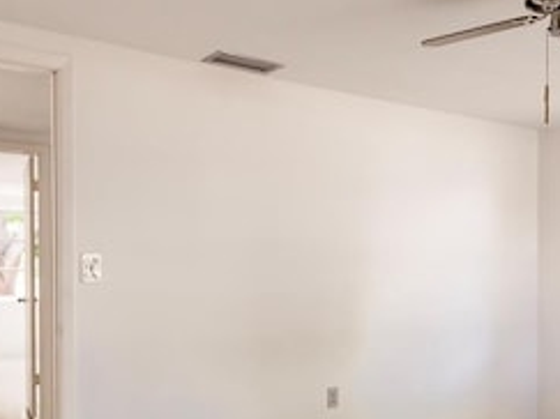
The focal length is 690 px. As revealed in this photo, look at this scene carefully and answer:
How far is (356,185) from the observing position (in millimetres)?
4046

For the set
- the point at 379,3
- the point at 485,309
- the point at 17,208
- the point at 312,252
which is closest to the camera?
the point at 379,3

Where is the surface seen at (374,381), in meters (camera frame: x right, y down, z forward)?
(0.57, 1.04, 4.04)

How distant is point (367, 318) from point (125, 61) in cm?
192

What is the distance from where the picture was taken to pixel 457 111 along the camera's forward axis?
4.44 meters

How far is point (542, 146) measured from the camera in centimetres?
490

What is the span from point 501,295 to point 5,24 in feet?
11.0

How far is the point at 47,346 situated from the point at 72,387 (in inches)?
87.3

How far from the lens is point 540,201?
4.88 m

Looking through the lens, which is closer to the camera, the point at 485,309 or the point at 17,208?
the point at 485,309

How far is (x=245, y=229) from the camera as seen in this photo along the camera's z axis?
364 cm

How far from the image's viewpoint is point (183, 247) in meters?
3.44

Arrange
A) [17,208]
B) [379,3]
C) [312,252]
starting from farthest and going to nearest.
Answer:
1. [17,208]
2. [312,252]
3. [379,3]

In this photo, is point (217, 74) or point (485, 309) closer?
point (217, 74)

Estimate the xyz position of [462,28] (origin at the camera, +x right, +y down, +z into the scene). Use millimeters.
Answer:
(776, -751, 2942)

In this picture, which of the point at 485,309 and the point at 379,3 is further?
the point at 485,309

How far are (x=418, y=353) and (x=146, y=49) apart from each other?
2357 millimetres

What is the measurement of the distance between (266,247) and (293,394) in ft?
2.72

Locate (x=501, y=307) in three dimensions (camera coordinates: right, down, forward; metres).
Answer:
(1.55, 0.68, 4.64)

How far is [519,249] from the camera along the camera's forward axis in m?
4.77

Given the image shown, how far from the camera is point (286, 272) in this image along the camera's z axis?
148 inches

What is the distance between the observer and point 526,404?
471cm

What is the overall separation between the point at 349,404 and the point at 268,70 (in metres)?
1.91
